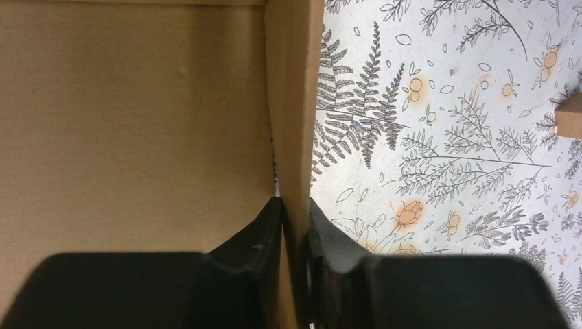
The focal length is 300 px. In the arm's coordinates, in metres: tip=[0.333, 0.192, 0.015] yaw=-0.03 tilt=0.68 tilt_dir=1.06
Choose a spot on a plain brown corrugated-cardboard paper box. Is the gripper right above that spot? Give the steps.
Plain brown corrugated-cardboard paper box: at (146, 83)
Spot straight below the gripper: (285, 196)
Offset right in the image ≈ -0.060 m
Offset up in the image ≈ 0.058 m
Image right, in the arm's axes = (cos(yaw), sin(yaw)) = (cos(-0.03), sin(-0.03)) = (1.000, -0.030)
Image up, in the arm's axes = (-sin(yaw), cos(yaw)) = (0.030, 1.000)
Move = offset right × image right + offset up × image up = -0.060 × (1.000, -0.030) + 0.058 × (0.030, 1.000) = (-0.058, 0.060) m
New position = tip + move = (0.333, 0.192) + (-0.058, 0.060) = (0.275, 0.252) m
Distance to move = √((-0.058)² + 0.060²) = 0.083 m
Lined up (within 0.02 m)? 0.083 ≥ 0.02, so no
